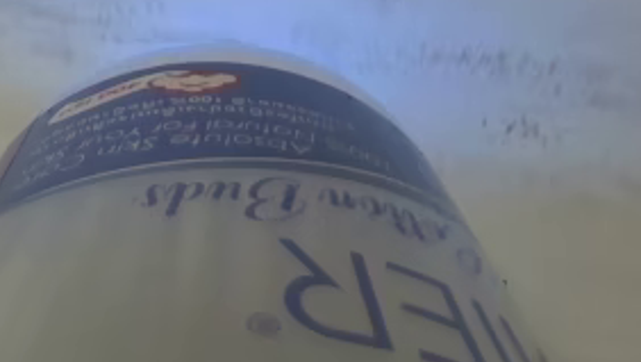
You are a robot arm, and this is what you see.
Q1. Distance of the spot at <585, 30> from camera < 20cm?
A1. yes

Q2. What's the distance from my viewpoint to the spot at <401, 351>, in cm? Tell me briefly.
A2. Roughly 6.5cm.

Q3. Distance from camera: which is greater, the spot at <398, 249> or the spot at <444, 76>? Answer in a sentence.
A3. The spot at <444, 76> lies farther out.

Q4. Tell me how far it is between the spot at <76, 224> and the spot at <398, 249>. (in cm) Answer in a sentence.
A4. The distance is about 3.4cm.

